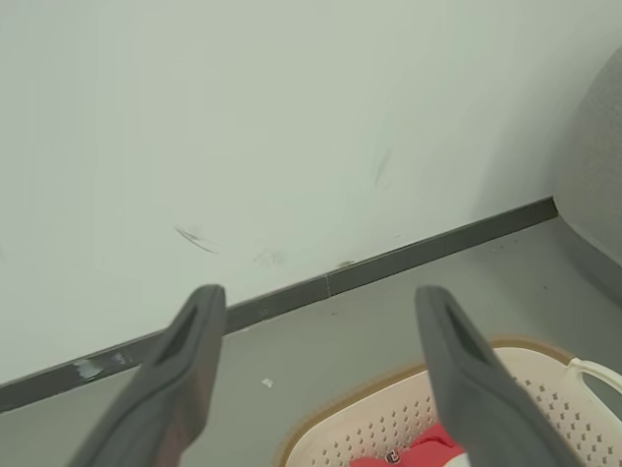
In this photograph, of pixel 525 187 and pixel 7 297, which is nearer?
pixel 7 297

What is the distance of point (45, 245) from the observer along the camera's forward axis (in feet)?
1.847

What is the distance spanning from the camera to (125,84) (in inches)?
19.13

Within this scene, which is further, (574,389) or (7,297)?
(7,297)

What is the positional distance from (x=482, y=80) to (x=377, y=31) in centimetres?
16.5

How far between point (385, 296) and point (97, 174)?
1.373ft

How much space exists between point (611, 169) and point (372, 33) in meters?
0.305

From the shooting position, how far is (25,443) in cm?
61.1

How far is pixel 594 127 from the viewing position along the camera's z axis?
0.531 meters

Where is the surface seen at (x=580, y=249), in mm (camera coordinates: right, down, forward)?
(384, 22, 667)

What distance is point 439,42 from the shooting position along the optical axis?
0.554 metres

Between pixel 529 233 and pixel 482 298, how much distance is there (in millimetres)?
171

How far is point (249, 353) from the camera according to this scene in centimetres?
66.9

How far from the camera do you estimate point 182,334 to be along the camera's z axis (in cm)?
9.0

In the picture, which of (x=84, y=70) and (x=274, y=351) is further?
(x=274, y=351)

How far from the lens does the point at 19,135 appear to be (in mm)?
485

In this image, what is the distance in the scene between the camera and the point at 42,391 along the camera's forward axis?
0.664 meters

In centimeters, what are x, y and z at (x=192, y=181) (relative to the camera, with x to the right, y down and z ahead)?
(-13.8, -6.1, 57.0)

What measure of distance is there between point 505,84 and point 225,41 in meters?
0.362

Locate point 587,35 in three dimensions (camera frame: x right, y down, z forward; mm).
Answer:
(360, -258, 603)

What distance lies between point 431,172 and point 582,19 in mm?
267

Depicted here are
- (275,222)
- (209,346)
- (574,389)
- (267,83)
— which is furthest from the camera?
(275,222)

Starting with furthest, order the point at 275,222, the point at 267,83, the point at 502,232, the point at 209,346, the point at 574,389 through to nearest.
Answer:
the point at 502,232 > the point at 275,222 > the point at 267,83 > the point at 574,389 > the point at 209,346
